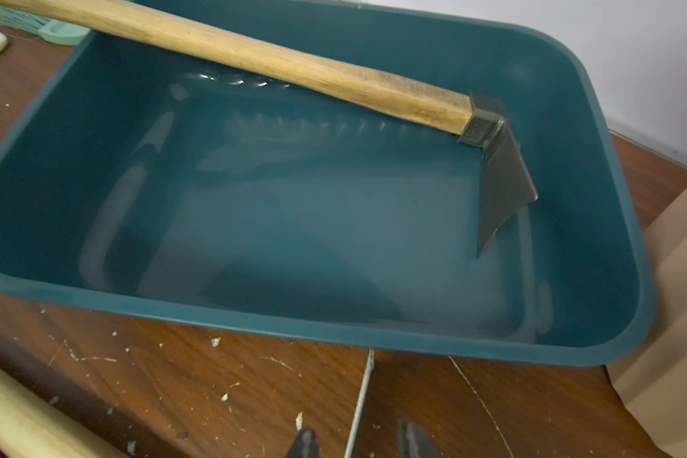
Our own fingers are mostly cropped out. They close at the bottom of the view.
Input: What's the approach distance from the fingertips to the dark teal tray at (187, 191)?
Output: 20.0 centimetres ahead.
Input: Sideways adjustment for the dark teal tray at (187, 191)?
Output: 13.8 centimetres to the left or so.
